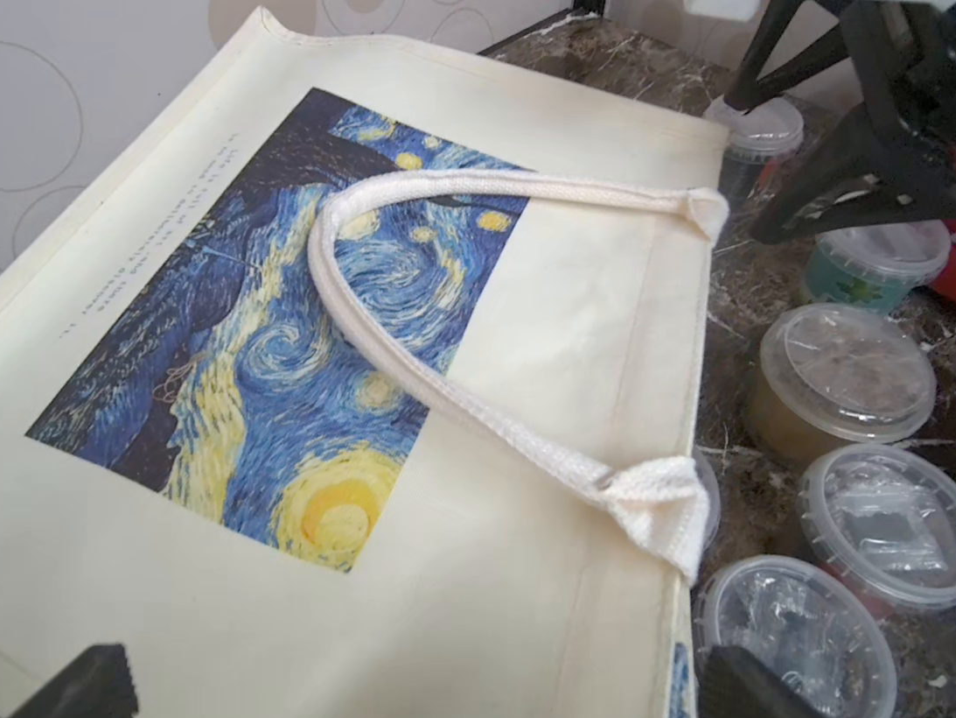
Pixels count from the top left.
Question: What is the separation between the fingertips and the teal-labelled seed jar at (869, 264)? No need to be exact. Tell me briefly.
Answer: I estimate 0.39 meters.

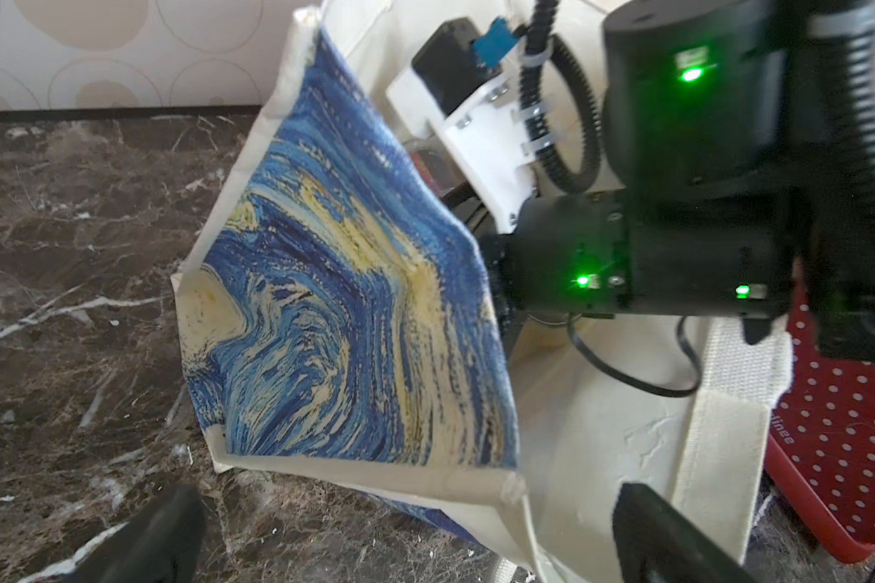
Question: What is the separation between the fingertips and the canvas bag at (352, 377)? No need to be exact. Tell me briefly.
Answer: I estimate 0.11 meters.

